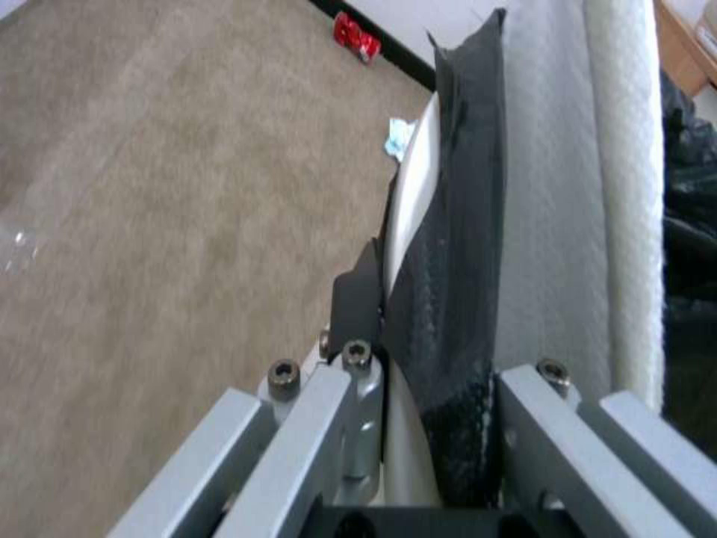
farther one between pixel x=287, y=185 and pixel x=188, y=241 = pixel x=287, y=185
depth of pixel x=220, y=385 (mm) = 473
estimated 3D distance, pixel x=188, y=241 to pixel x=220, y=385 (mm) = 172
